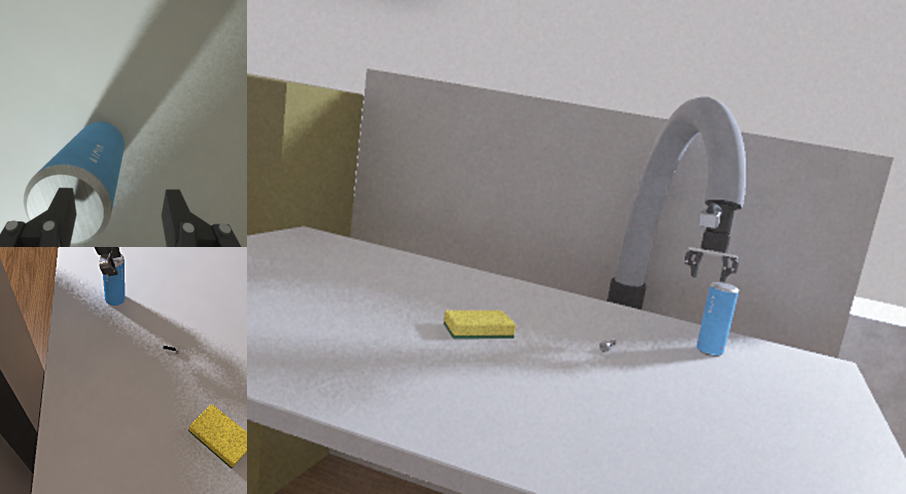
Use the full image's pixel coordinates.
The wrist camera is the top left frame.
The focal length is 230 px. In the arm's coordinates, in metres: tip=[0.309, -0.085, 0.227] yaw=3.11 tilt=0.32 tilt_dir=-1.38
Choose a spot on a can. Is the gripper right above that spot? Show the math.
Can: at (86, 177)
Where the gripper would land: (129, 135)
Offset right in the picture ≈ -0.018 m
Offset up in the picture ≈ 0.010 m (measured in the arm's xy plane; from this camera angle, the point appears below the landing spot)
Picture right, in the arm's axes = (cos(yaw), sin(yaw)) = (cos(3.11), sin(3.11)) = (-1.000, 0.032)
Picture up, in the arm's axes = (-sin(yaw), cos(yaw)) = (-0.032, -1.000)
Move = offset right × picture right + offset up × picture up = -0.018 × (-1.000, 0.032) + 0.010 × (-0.032, -1.000) = (0.018, -0.011) m
New position = tip + move = (0.309, -0.085) + (0.018, -0.011) = (0.327, -0.096) m
Length of the move = √(0.018² + (-0.011)²) = 0.021 m
Lined up (within 0.02 m)? 0.021 ≥ 0.02, so no
